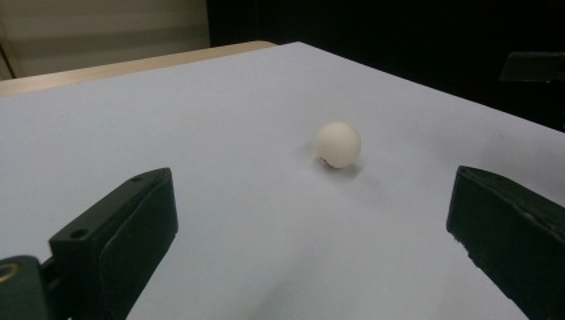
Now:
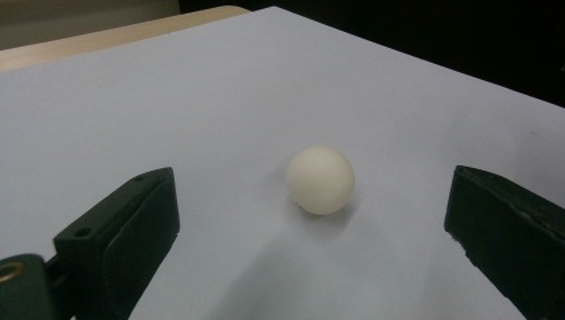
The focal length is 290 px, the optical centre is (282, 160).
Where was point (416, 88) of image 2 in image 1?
[411, 102]
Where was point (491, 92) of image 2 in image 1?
[472, 108]
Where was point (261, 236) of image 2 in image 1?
[297, 179]
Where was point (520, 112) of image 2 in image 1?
[494, 122]
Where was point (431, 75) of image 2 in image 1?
[424, 94]
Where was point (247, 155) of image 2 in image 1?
[284, 135]
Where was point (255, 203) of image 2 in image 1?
[291, 162]
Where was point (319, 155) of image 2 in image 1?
[337, 126]
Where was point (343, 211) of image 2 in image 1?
[353, 167]
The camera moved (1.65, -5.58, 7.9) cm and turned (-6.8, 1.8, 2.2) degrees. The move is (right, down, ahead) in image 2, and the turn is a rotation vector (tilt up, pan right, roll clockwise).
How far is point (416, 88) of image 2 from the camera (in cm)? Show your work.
Match in image 1: (411, 102)
Lens distortion: small
Corrected for the turn = (411, 102) rotated by (6.8, -1.8, -2.2) degrees = (401, 61)
Disparity in y = 61 - 88 = -27 px
Pixels from centre = 61 - 160 = -99 px
Depth = (focal length · move down - pixels from centre · move ahead) / disparity = (290 · (-5.58) - (-99) · 7.9) / (-27) = (-1618.2 - (-782.1)) / (-27) = -836.1 / (-27) = 31.0 cm
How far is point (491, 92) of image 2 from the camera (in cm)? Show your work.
Match in image 1: (472, 108)
Lens distortion: small
Corrected for the turn = (472, 108) rotated by (6.8, -1.8, -2.2) degrees = (462, 66)
Disparity in x = 462 - 491 = -29 px
Pixels from centre = 462 - 282 = 180 px
Depth = (focal length · move right - pixels from centre · move ahead) / disparity = (290 · 1.65 - 180 · 7.9) / (-29) = (478.5 - 1422) / (-29) = -943.5 / (-29) = 32.5 cm
